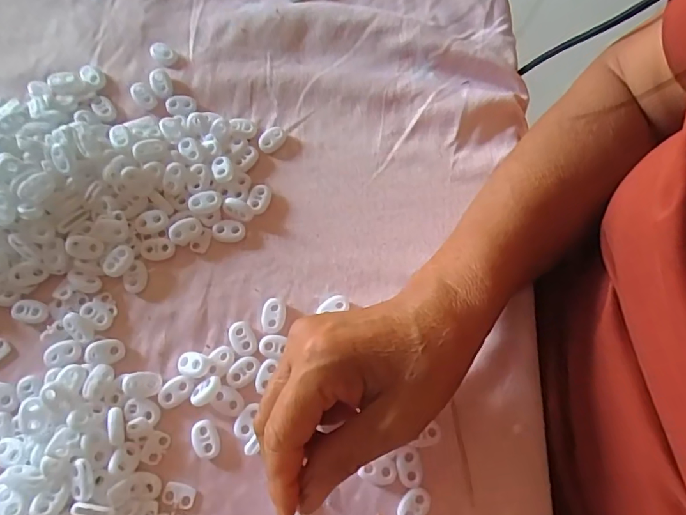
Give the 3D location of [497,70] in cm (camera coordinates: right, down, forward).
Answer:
(12.2, -14.8, 37.4)

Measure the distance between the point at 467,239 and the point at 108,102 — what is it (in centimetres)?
27.9

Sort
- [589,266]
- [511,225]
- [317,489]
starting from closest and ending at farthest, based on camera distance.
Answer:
[317,489] < [511,225] < [589,266]

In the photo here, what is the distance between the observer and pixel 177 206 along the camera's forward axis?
33.1 centimetres

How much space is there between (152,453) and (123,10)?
0.336 metres

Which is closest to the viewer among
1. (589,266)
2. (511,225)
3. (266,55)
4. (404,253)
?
(511,225)

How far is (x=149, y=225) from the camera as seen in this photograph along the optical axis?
0.319 m

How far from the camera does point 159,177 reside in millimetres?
326

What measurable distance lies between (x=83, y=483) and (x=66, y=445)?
2.3cm

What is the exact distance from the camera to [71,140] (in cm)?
31.6

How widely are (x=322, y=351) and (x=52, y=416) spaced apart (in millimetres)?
179

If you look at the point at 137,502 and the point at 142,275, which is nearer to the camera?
the point at 137,502

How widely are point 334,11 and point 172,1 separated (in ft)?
0.434

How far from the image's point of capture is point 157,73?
35.4cm

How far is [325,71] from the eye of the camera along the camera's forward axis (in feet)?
1.225

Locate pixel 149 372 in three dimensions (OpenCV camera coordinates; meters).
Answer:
(-0.120, 0.072, 0.294)

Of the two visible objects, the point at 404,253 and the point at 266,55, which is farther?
the point at 266,55

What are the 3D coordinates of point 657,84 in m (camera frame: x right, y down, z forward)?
(0.193, -0.107, 0.291)

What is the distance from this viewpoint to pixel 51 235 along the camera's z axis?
0.308 m

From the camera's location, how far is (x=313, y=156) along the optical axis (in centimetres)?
35.2

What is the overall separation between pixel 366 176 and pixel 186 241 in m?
0.135

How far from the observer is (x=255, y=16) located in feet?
1.265

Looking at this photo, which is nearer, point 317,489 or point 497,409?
point 317,489
